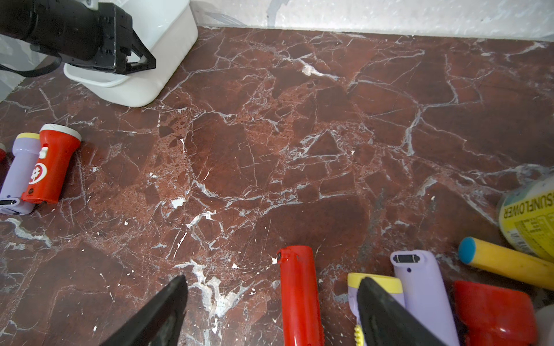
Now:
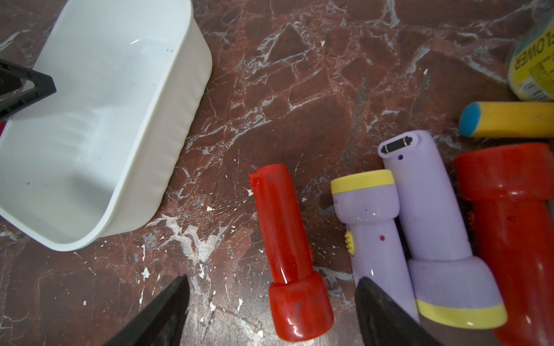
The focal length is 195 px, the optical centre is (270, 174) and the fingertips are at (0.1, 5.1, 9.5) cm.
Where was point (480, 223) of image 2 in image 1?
out of view
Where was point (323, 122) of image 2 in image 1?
[346, 216]
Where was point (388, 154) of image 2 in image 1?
[398, 264]
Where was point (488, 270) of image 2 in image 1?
out of view
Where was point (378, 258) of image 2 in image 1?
out of view
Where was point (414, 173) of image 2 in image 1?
[420, 288]
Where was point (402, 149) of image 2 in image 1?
[411, 264]
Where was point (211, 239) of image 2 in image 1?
[230, 296]
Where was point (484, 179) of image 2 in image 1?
[478, 309]
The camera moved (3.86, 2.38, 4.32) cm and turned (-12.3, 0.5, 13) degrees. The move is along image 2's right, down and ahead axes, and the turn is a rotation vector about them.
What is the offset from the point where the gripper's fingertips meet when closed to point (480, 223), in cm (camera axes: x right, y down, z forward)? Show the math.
In image 1: out of view, so can't triangulate
Estimated depth ~ 13.7 cm
Right of the camera ~ 14.9 cm
Down from the camera ~ 3.3 cm
Offset = (right, down, depth) - fingertips = (14.9, 3.3, 13.7) - (0.1, 5.1, 9.5) = (14.8, -1.8, 4.2) cm
If I closed now, would that point be between the fingertips? no
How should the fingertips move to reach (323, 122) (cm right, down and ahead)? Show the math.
In image 1: (346, 216)
Lens distortion: small, but non-square pixels can throw off triangulation
Estimated depth ~ 19.7 cm
Right of the camera ~ 5.4 cm
Down from the camera ~ -4.9 cm
Offset = (right, down, depth) - fingertips = (5.4, -4.9, 19.7) - (0.1, 5.1, 9.5) = (5.3, -10.0, 10.2) cm
If I closed now, would that point be between the fingertips? no
